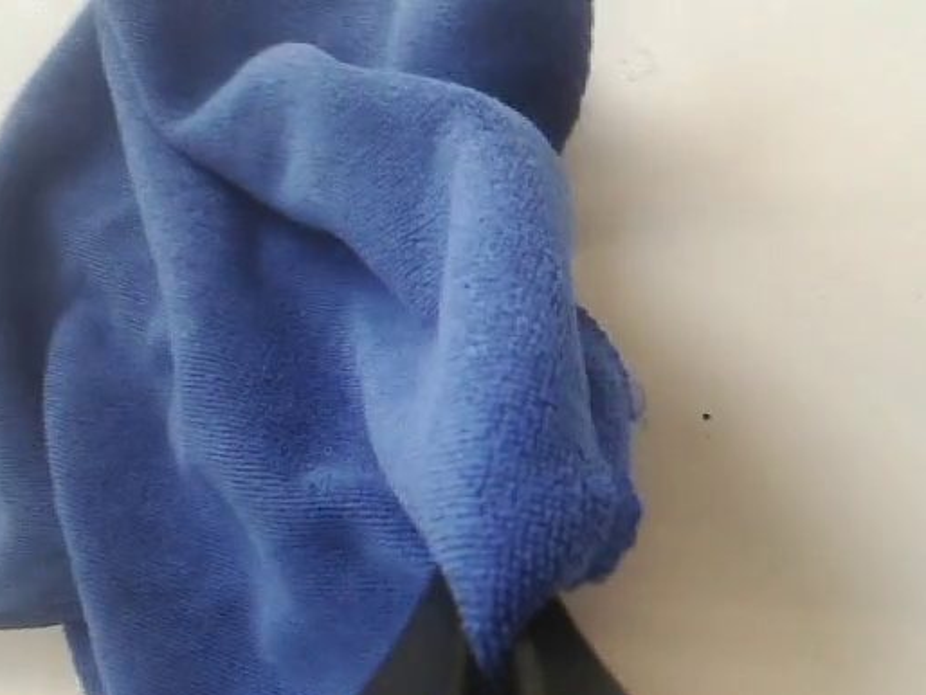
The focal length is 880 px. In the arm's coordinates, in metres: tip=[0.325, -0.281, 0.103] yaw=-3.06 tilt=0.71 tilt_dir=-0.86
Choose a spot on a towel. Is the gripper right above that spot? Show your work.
Towel: at (265, 415)
Where the gripper would land: (645, 609)
Offset right in the picture ≈ -0.060 m
Offset up in the picture ≈ 0.038 m
Picture right, in the arm's axes = (cos(yaw), sin(yaw)) = (cos(-3.06), sin(-3.06)) = (-0.997, -0.082)
Picture up, in the arm's axes = (-sin(yaw), cos(yaw)) = (0.082, -0.997)
Move = offset right × picture right + offset up × picture up = -0.060 × (-0.997, -0.082) + 0.038 × (0.082, -0.997) = (0.063, -0.033) m
Goal = tip + move = (0.325, -0.281) + (0.063, -0.033) = (0.388, -0.314) m
Distance to move = √(0.063² + (-0.033)²) = 0.071 m
Lined up (within 0.02 m)? 0.071 ≥ 0.02, so no
